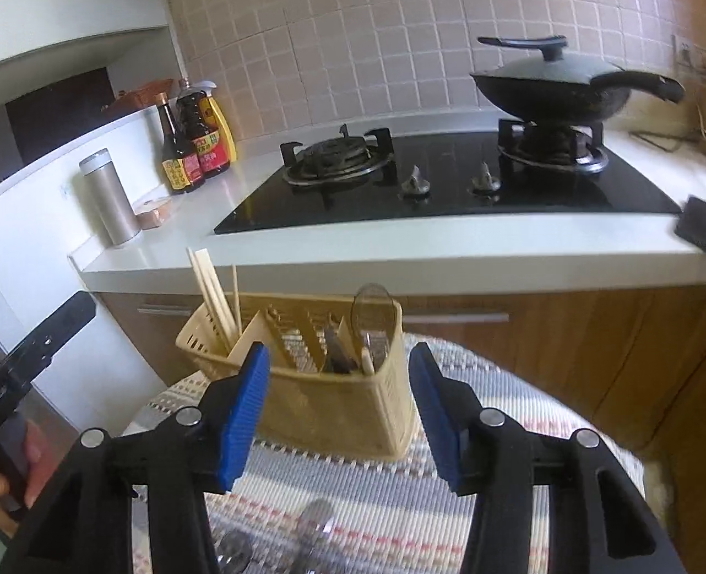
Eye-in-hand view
distance the spot at (137, 324) and the spot at (61, 285)
Measure in inches. -> 7.6 inches.
distance the spot at (499, 385) and the spot at (65, 167)
Measure in inches. -> 32.9 inches.
distance the spot at (318, 342) and the spot at (579, 315)
Measure in inches. -> 13.1 inches.
Please compare the spot at (318, 342) and the spot at (61, 285) and say which is nearer to the camera. -> The spot at (318, 342).
By what amount is the spot at (137, 324) deeper than the spot at (579, 315)? Measure in inches. -> 9.5 inches.
Is distance camera to the spot at (499, 385) smaller than 20 inches? -> Yep.
